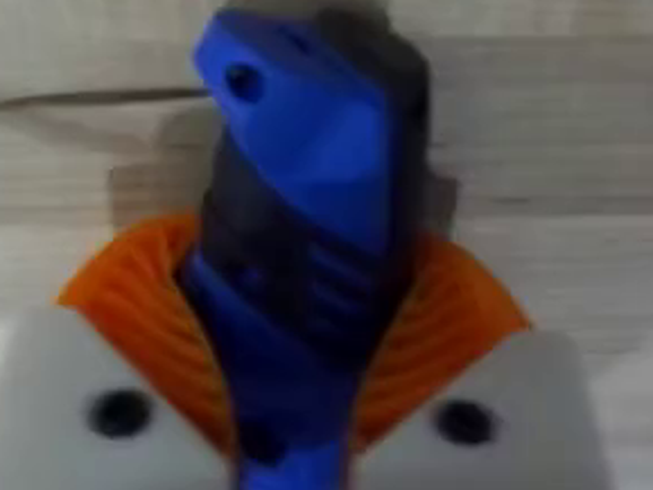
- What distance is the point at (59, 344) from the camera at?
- Looks like 5.9 in.
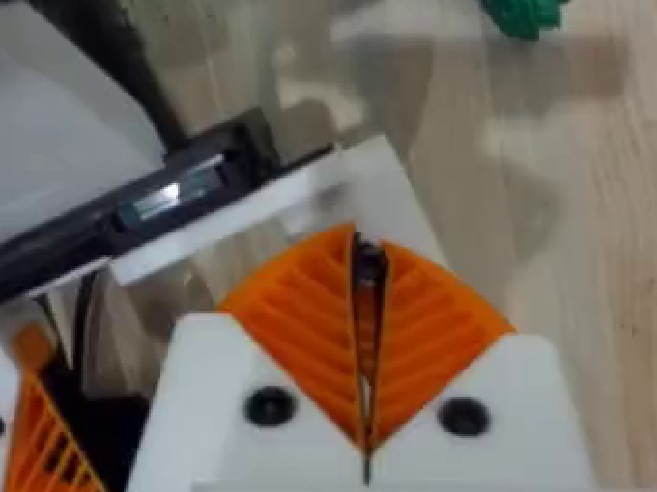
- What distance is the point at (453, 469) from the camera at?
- Looks like 5.1 in.
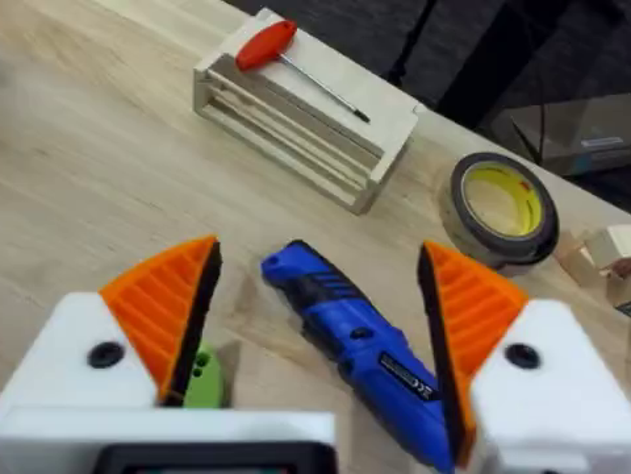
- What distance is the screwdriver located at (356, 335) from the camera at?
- Looks like 13.6 in.
